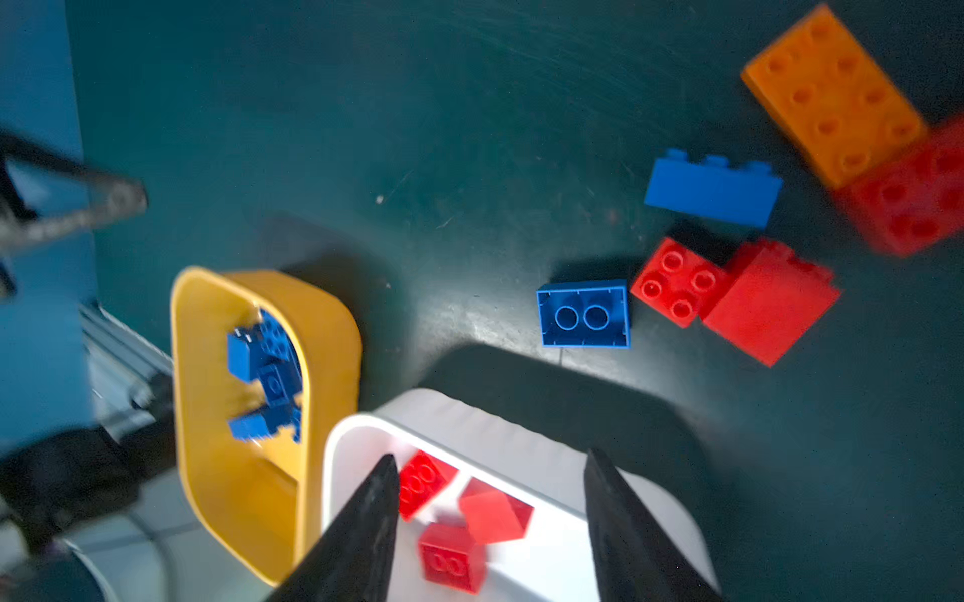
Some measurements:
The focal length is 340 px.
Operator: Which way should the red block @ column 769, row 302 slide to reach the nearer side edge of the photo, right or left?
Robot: right
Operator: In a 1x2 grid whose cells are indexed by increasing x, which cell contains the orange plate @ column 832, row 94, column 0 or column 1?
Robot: column 1
